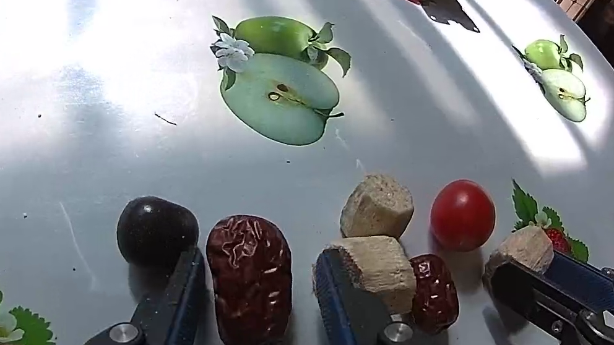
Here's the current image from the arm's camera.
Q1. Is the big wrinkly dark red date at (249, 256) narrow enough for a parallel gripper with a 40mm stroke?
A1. Yes

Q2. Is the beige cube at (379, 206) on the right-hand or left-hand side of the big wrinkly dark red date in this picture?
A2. right

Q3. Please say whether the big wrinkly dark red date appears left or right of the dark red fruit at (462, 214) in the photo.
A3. left

